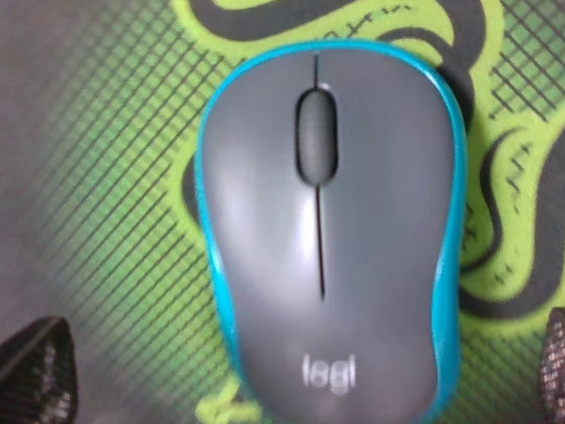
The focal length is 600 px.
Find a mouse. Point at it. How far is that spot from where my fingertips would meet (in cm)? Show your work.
Where the fingertips would meet: pixel (304, 360), depth ≈ 12.0 cm
Mouse: pixel (331, 161), depth ≈ 11.9 cm
Forward = object depth − fingertip depth = 11.9 − 12.0 = -0.1 cm
Right of the fingertips ≈ 0.5 cm
Down from the fingertips ≈ -3.9 cm
Distance = √(forward² + right² + down²) = √((-0.1)² + 0.5² + (-3.9)²) = 3.9 cm
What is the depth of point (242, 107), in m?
0.125
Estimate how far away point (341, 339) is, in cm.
12.2
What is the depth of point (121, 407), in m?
0.181
